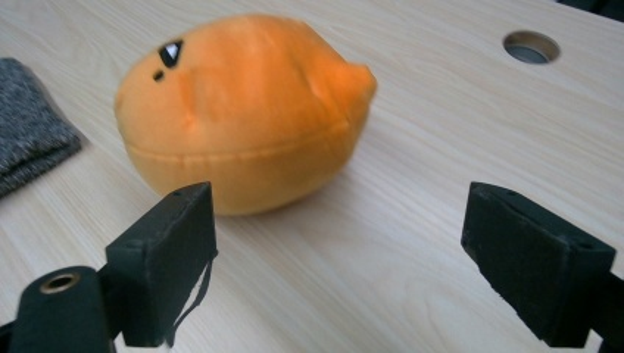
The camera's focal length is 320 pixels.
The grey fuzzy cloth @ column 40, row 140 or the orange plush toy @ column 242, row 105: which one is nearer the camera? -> The orange plush toy
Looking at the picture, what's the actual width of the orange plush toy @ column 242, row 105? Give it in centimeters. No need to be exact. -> 12 centimeters
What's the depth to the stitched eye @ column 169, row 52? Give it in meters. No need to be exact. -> 0.16 meters
